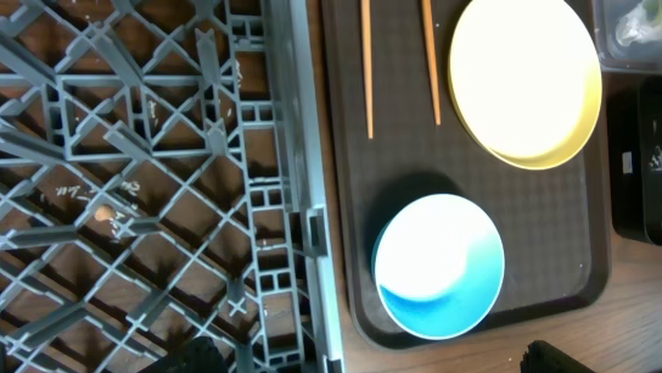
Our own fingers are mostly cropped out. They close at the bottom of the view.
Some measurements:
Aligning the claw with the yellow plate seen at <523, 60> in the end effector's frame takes 15.7 cm right and 4.1 cm up.
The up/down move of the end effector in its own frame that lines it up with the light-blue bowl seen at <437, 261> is 12.6 cm down.
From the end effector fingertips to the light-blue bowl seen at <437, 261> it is 28.3 cm.
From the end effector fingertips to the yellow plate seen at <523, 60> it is 40.1 cm.
